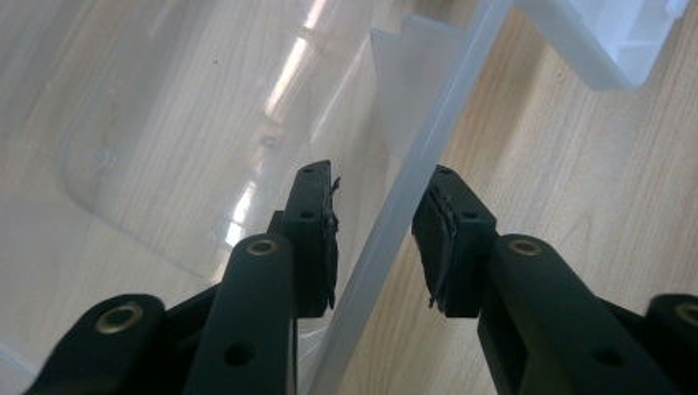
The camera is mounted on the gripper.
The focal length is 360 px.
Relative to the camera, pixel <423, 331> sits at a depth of 15.1cm.
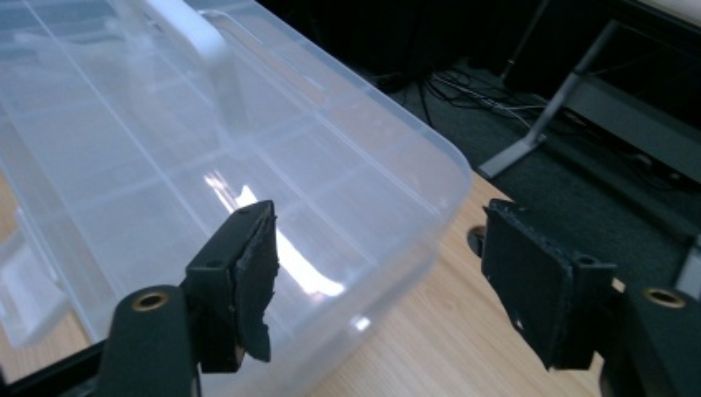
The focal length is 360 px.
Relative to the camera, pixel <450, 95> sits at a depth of 180.2cm.
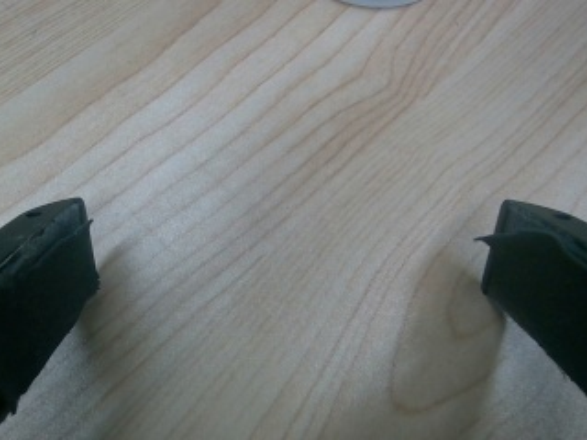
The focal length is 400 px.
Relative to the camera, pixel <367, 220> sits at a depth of 10.4cm.
